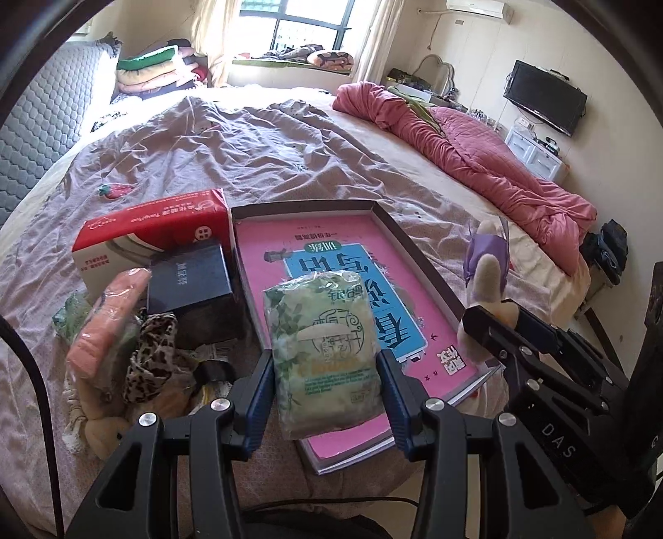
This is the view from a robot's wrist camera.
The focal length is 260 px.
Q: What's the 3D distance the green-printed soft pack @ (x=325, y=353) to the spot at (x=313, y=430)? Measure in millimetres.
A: 34 millimeters.
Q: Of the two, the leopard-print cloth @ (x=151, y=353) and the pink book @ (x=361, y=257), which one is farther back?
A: The pink book.
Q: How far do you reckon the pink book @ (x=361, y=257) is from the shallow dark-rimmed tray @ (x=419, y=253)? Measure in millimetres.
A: 77 millimeters.
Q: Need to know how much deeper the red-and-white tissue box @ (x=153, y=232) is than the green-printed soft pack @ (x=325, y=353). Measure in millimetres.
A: 82 millimeters.
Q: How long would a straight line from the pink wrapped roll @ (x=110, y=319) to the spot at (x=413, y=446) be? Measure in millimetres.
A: 174 millimeters.
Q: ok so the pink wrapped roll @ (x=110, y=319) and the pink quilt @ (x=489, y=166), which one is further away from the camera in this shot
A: The pink quilt.
